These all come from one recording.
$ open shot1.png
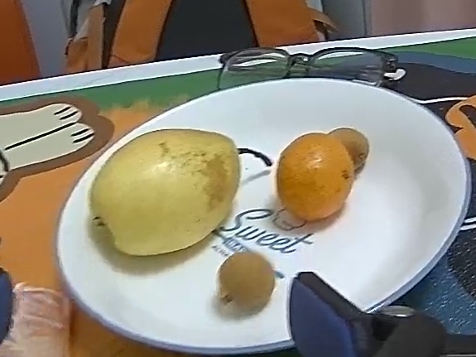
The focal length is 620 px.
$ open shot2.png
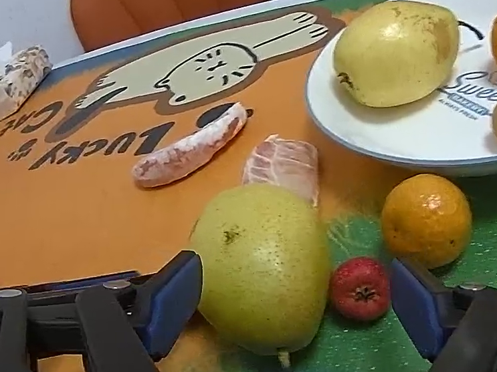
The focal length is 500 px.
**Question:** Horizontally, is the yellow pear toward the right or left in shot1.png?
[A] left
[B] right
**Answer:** [A] left

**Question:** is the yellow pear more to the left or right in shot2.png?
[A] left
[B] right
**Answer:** [B] right

